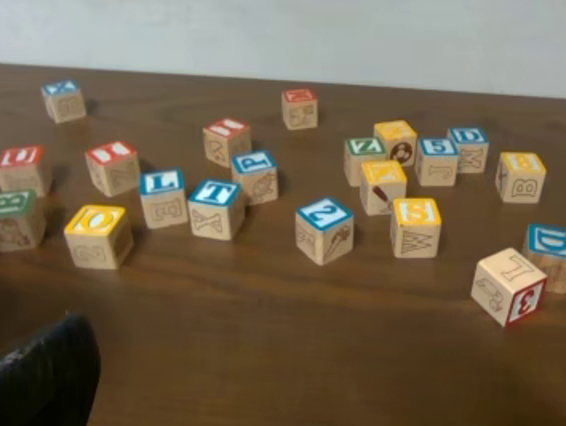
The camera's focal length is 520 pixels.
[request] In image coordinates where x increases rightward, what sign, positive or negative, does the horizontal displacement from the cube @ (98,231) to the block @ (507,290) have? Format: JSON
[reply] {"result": "positive"}
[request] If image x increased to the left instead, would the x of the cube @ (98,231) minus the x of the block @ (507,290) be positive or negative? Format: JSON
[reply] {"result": "positive"}
